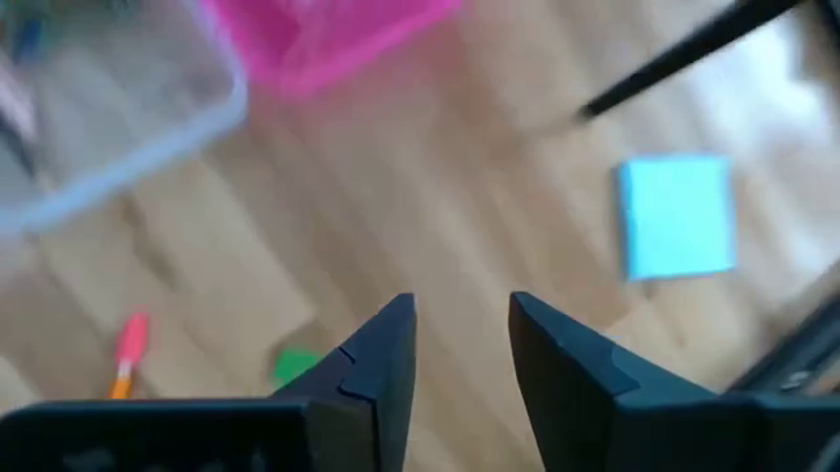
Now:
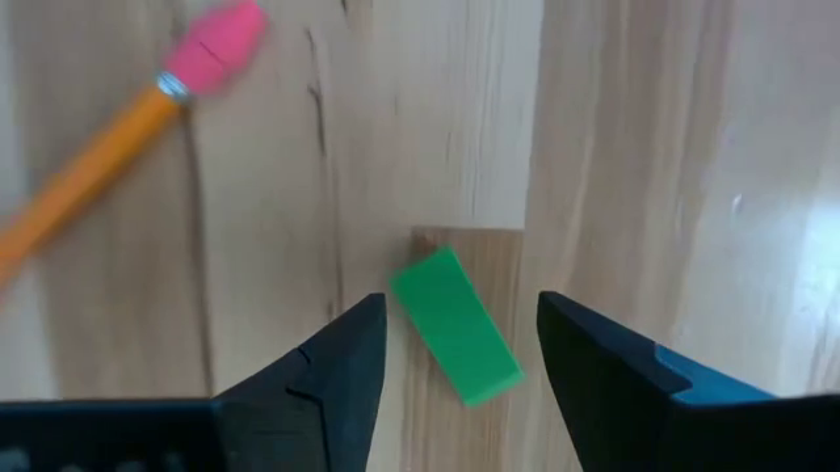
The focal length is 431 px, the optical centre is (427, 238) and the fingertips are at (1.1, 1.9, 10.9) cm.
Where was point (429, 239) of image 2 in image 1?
[278, 344]
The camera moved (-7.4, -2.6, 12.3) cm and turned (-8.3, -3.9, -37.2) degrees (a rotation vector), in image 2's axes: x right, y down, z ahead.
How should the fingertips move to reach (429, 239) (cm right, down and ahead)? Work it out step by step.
In image 1: (278, 344)
Lens distortion: small
Without the rotation = (278, 344) rotated by (8.3, 3.9, 37.2) degrees = (296, 184)
Parallax in x = 296 - 429 = -133 px
Pixels from centre = 296 - 427 = -131 px
Depth = (focal length × move right - pixels from centre × move ahead) / parallax = (431 × (-7.4) - (-131) × 12.3) / (-133) = (-3189.4 - (-1611.3)) / (-133) = -1578.1 / (-133) = 11.9 cm
Right of the camera = (x - centre x) × depth / focal length = (429 - 427) × 11.9 / 431 = 0.1 cm
Down from the camera = (y - centre y) × depth / focal length = (239 - 238) × 11.9 / 431 = 0.0 cm
Offset = (right, down, depth) - fingertips = (0.1, 0.0, 11.9) - (1.1, 1.9, 10.9) = (-1.0, -1.9, 1.0) cm
If I closed now, would that point be between the fingertips? no
